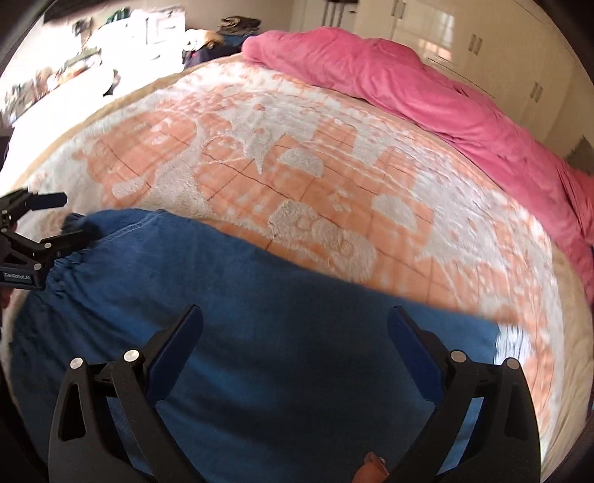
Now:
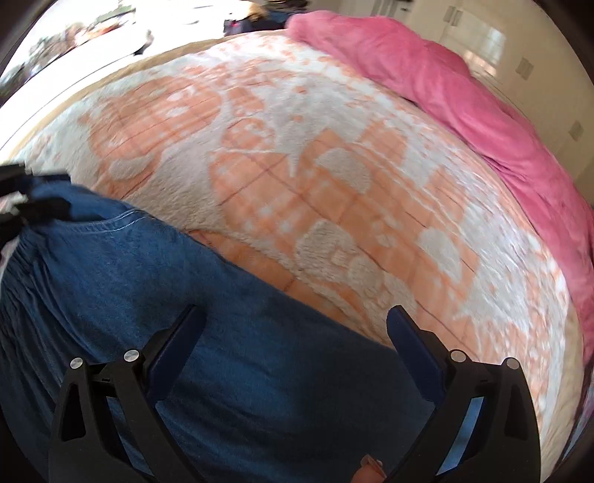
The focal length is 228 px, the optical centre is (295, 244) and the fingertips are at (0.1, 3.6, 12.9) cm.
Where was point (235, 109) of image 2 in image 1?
[208, 131]
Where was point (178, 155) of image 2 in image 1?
[168, 171]
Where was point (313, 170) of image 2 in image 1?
[276, 166]
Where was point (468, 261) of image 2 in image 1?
[423, 215]
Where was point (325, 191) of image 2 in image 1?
[287, 180]
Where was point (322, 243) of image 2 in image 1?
[289, 215]
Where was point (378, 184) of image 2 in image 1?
[331, 169]
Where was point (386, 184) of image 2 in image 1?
[338, 168]
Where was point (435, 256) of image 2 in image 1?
[389, 214]
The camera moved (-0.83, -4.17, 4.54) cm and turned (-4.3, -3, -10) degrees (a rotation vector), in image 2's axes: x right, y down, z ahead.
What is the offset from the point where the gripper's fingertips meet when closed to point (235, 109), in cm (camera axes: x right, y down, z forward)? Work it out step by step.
Match in image 1: (208, 131)
Lens distortion: too large to triangulate
Estimated depth ≈ 23.0 cm
Right of the camera ≈ -7.0 cm
Down from the camera ≈ -16.0 cm
From the fingertips = (right, down, depth) - fingertips = (-7.0, -16.0, 23.0) - (0.1, 3.6, 12.9) = (-7.1, -19.6, 10.1) cm
Would closing now pinch that exact spot? no
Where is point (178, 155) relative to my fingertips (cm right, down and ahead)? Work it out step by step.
Match in image 1: (168, 171)
Lens distortion: too large to triangulate
Estimated depth ≈ 18.0 cm
Right of the camera ≈ -10.9 cm
Down from the camera ≈ -8.3 cm
From the fingertips = (right, down, depth) - fingertips = (-10.9, -8.3, 18.0) - (0.1, 3.6, 12.9) = (-11.0, -11.9, 5.1) cm
Would closing now pinch that exact spot? no
